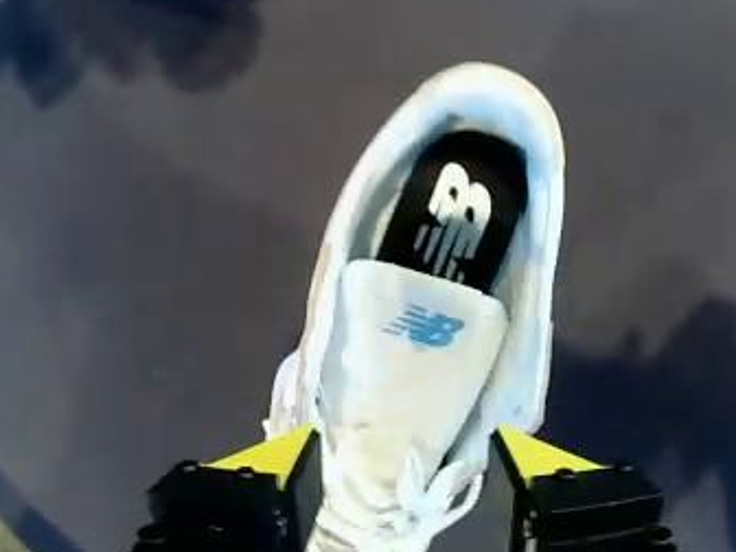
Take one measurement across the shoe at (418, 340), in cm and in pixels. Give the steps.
Real span: about 9.3 cm
Edges: (307, 303), (546, 384)
Span in pixels = sqrt((546 - 307)^2 + (384 - 303)^2) = 252 px
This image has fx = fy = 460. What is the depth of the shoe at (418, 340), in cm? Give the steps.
Depth = focal length * real span / span in pixels = 460 * 9.3 / 252 = 17.0 cm
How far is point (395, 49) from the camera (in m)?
0.255
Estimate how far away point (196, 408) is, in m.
0.259
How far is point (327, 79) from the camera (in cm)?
25.6
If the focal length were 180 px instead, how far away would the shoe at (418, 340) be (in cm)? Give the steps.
Depth = focal length * real span / span in pixels = 180 * 9.3 / 252 = 6.6 cm
